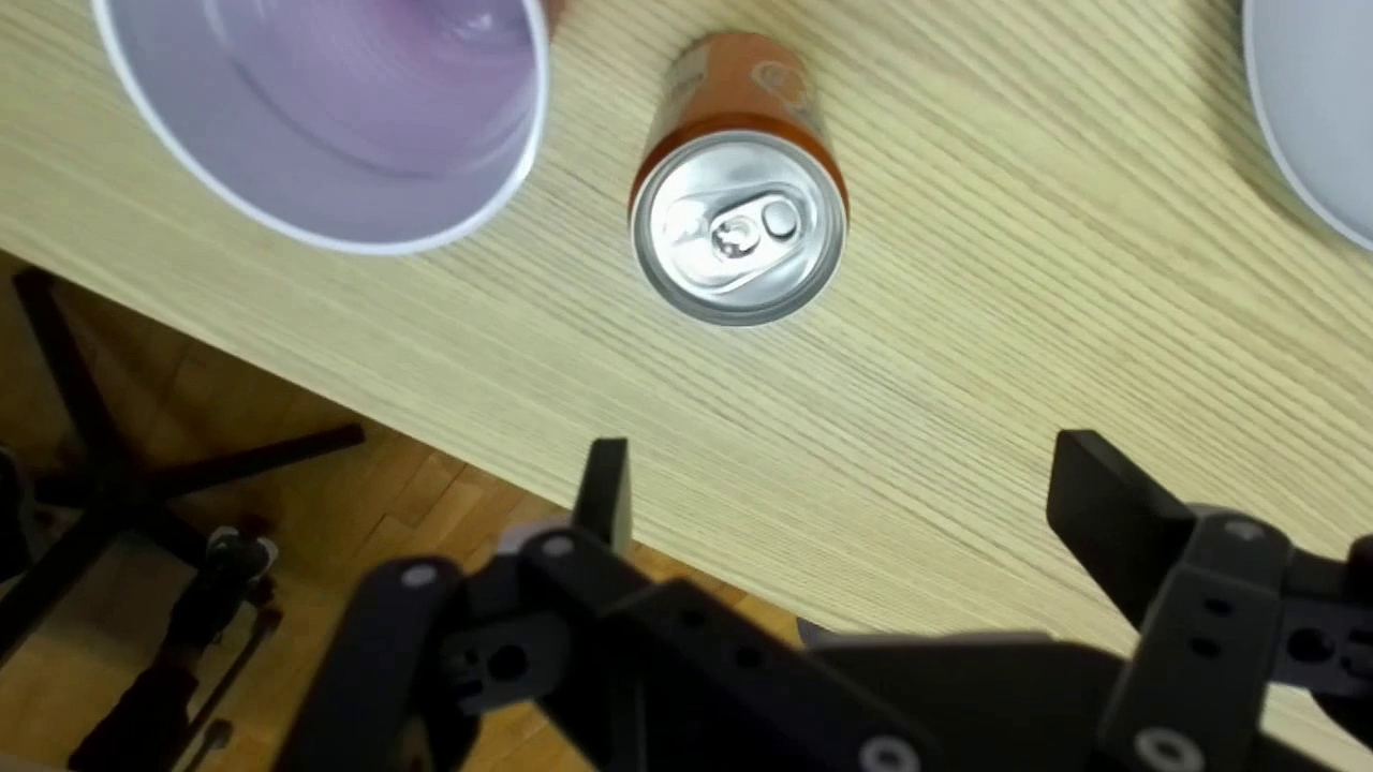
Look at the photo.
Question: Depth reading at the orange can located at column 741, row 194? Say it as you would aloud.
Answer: Seven inches

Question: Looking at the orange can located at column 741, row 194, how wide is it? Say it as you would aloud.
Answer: Two inches

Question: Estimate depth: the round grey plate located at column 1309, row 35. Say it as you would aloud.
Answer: Ten inches

